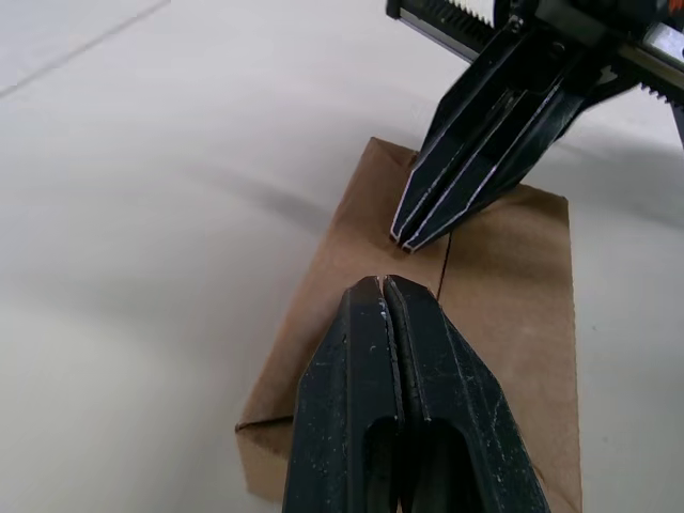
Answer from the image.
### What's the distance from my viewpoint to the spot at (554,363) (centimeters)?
About 10 cm

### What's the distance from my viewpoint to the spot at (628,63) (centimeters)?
About 11 cm

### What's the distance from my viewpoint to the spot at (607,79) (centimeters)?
About 12 cm

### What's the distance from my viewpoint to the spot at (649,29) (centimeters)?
About 11 cm

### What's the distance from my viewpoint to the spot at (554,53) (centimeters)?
About 11 cm

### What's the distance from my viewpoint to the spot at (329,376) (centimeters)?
About 6 cm

